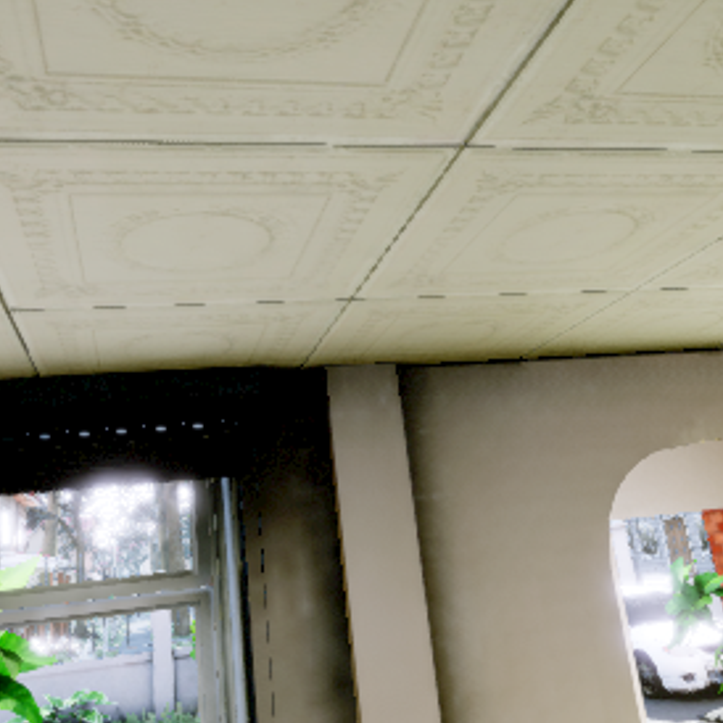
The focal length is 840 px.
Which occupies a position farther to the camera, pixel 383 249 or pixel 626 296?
pixel 626 296

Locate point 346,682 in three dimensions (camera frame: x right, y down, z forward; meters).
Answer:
(-0.06, 1.19, 3.28)

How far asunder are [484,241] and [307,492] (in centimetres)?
153

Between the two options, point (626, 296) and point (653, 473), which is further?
point (653, 473)

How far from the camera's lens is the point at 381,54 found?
1.33m

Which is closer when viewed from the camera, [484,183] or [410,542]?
[484,183]

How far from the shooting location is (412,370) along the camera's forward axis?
3636 millimetres

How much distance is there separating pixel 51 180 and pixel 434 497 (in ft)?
7.49

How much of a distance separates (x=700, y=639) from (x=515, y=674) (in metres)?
10.3

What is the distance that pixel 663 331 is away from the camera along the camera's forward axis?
3558 millimetres

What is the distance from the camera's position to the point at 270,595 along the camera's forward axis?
3.28 meters

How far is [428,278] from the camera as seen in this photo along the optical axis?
2505 millimetres

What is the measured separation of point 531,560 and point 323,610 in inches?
35.1

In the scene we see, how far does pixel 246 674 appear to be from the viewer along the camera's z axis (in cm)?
318

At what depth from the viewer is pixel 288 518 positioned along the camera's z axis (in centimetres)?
336

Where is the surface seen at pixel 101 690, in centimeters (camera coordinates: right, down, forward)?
(-458, 571, 1531)

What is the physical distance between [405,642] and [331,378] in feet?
3.43

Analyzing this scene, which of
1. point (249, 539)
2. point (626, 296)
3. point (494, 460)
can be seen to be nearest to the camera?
point (626, 296)

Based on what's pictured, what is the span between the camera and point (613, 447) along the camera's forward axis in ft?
12.4

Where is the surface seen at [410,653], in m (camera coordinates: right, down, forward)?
(0.18, 1.09, 3.29)

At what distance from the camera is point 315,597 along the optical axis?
3318 mm

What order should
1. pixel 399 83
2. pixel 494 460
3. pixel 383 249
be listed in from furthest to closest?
pixel 494 460 > pixel 383 249 > pixel 399 83

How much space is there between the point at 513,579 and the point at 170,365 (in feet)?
5.34
